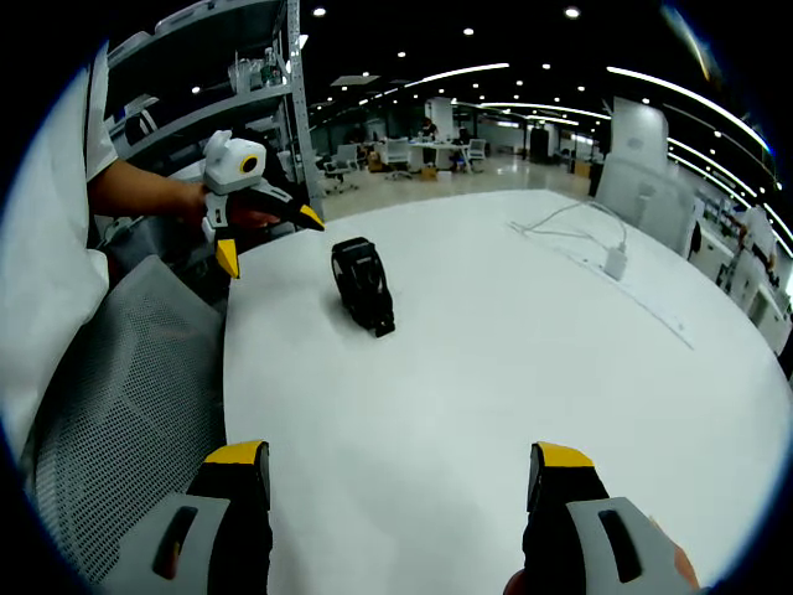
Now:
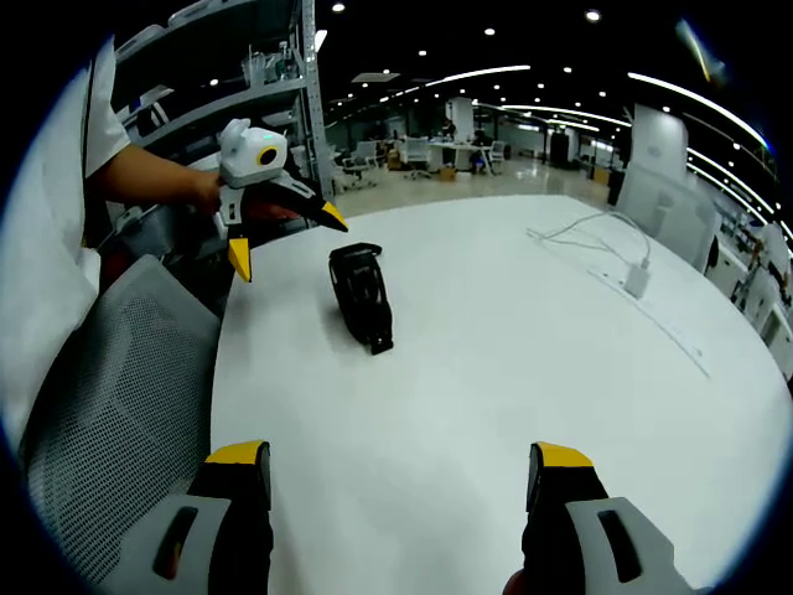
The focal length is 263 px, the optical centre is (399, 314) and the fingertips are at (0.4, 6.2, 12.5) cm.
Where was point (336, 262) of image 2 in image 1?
[338, 254]
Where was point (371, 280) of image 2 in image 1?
[373, 269]
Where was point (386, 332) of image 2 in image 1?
[388, 316]
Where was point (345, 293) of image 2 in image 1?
[347, 282]
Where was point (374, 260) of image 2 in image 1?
[374, 251]
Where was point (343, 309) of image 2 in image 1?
[345, 298]
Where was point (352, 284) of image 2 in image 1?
[356, 272]
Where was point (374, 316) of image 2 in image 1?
[376, 303]
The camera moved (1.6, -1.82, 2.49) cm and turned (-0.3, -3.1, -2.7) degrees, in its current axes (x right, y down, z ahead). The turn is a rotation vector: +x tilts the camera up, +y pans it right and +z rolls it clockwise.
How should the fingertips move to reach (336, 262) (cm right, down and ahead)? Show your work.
Match in image 1: (338, 254)
Lens distortion: small
Without the rotation = (338, 254) rotated by (0.3, 3.1, 2.7) degrees = (356, 251)
Parallax in x = 356 - 336 = 20 px
Pixels from centre = 356 - 399 = -43 px
Depth = (focal length · move right - pixels from centre · move ahead) / parallax = (263 · 1.6 - (-43) · 2.49) / 20 = (420.8 - (-107.07)) / 20 = 527.87 / 20 = 26.4 cm
Right of the camera ≈ -6.5 cm
Down from the camera ≈ -5.4 cm
Offset = (right, down, depth) - fingertips = (-6.5, -5.4, 26.4) - (0.4, 6.2, 12.5) = (-6.9, -11.6, 13.9) cm
Is that point where the fingertips would close? no
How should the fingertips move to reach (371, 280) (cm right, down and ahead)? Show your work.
Match in image 1: (373, 269)
Lens distortion: small
Without the rotation = (373, 269) rotated by (0.3, 3.1, 2.7) degrees = (389, 267)
Parallax in x = 389 - 371 = 18 px
Pixels from centre = 389 - 399 = -10 px
Depth = (focal length · move right - pixels from centre · move ahead) / parallax = (263 · 1.6 - (-10) · 2.49) / 18 = (420.8 - (-24.9)) / 18 = 445.7 / 18 = 24.8 cm
Right of the camera = (x - centre x) · depth / focal length = (371 - 399) · 24.8 / 263 = -2.6 cm
Down from the camera = (y - centre y) · depth / focal length = (280 - 314) · 24.8 / 263 = -3.2 cm
Offset = (right, down, depth) - fingertips = (-2.6, -3.2, 24.8) - (0.4, 6.2, 12.5) = (-3.0, -9.4, 12.3) cm
Is that point where the fingertips would close? no
